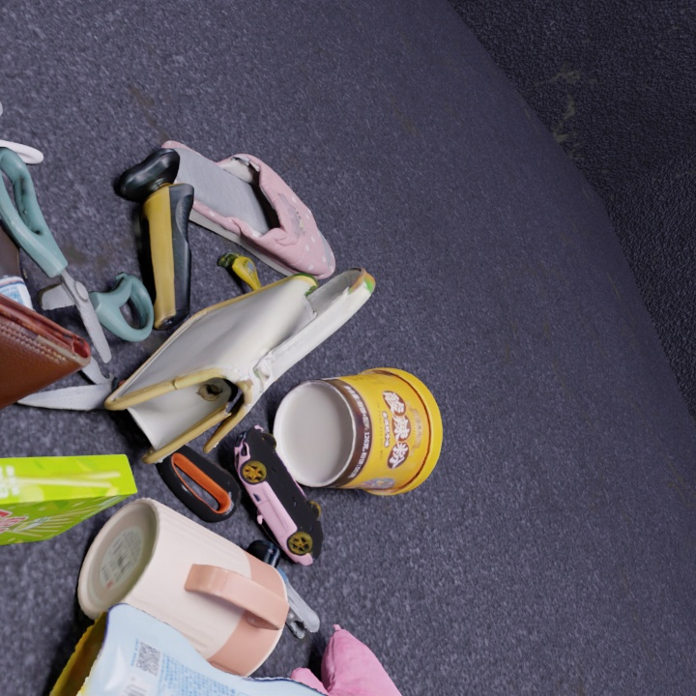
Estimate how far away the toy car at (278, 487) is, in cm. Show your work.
Opposite edges: (239, 439), (318, 557)
Actual size across the view ≈ 11.5 cm
Apparent size = √((318 - 239)² + (557 - 439)²) = 142 px
Focal length ≈ 890 px
Depth = focal length · actual size / apparent size = 890 · 11.5 / 142 = 72.1 cm
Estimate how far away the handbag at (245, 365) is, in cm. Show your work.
Opposite edges: (149, 464), (357, 268)
Actual size across the view ≈ 20.0 cm
Apparent size = √((357 - 149)² + (464 - 268)²) = 286 px
Depth = focal length · actual size / apparent size = 890 · 20.0 / 286 = 62.2 cm
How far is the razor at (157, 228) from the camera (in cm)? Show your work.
Opposite edges: (145, 157), (188, 314)
Actual size across the view ≈ 13.9 cm
Apparent size = √((188 - 145)² + (314 - 157)²) = 163 px
Depth = focal length · actual size / apparent size = 890 · 13.9 / 163 = 75.9 cm
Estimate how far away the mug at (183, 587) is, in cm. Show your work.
Opposite edges: (90, 544), (286, 623)
Actual size across the view ≈ 12.9 cm
Apparent size = √((286 - 90)² + (623 - 544)²) = 211 px
Depth = focal length · actual size / apparent size = 890 · 12.9 / 211 = 54.4 cm
